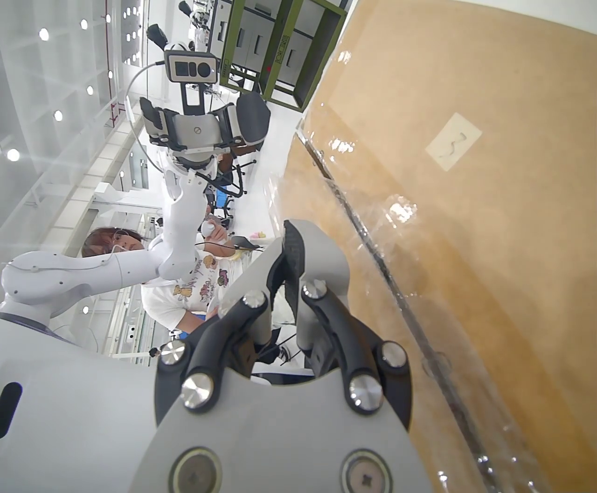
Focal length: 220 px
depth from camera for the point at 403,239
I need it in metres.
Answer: 0.119 metres.
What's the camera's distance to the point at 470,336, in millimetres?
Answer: 85 millimetres.
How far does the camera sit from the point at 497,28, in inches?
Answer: 3.1 inches.
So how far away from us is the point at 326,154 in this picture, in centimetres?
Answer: 19.7 centimetres.
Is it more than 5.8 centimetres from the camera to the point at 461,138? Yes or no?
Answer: Yes.
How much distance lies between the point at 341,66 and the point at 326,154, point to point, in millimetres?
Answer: 72 millimetres.
